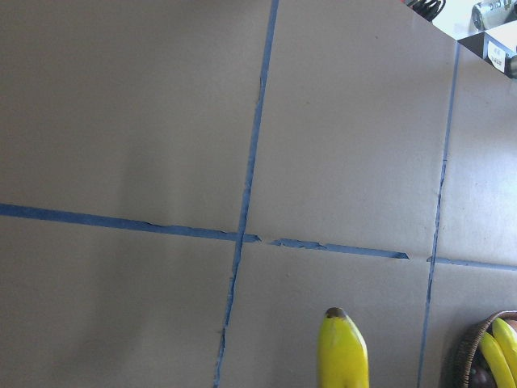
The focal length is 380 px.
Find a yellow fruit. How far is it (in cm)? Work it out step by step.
Position in the image: (342, 347)
Edges: (318, 347), (366, 347)
Size in the image = 366 - 318 = 48 px
Actual size: about 3.9 cm
Depth = focal length * actual size / size in the image = 380 * 3.9 / 48 = 30.9 cm
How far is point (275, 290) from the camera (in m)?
0.472
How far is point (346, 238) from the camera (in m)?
0.539
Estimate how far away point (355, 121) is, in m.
0.546
